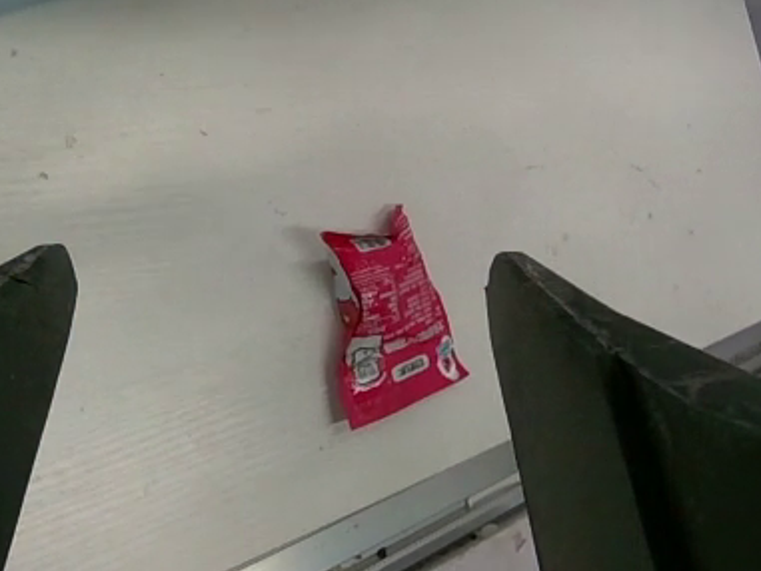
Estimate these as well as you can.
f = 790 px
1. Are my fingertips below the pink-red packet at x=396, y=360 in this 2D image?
No.
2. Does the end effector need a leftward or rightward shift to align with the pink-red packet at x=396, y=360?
I'd say right.
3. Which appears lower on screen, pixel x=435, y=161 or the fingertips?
In the photo, the fingertips appear lower than pixel x=435, y=161.
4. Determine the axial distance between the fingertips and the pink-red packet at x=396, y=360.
Looks like 10.6 centimetres.
